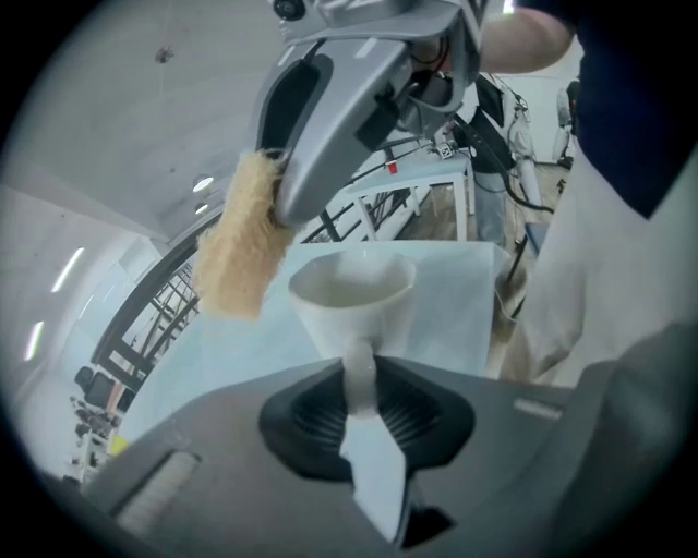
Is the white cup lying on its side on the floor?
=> No, a gripper is holding it.
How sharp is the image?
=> Somewhat soft and hazy.
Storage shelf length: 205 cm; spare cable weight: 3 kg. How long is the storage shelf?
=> 205 cm
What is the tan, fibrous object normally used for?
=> It looks like a scrubber, normally used for scrubbing things clean.
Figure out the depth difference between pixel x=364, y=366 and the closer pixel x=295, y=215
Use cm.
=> Pixel x=364, y=366 sits 2.4 cm further back.
